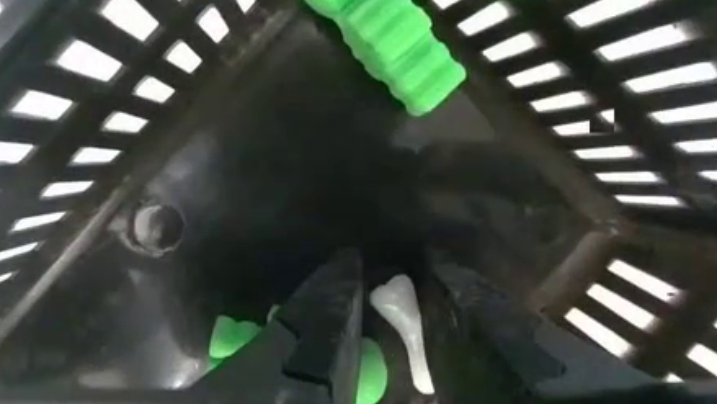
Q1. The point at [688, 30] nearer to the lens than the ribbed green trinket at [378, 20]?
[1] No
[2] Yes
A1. [2]

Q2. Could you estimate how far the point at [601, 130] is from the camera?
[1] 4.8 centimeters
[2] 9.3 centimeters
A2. [2]

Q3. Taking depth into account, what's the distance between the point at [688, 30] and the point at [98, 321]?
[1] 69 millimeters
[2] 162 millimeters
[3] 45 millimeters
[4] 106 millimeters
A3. [4]

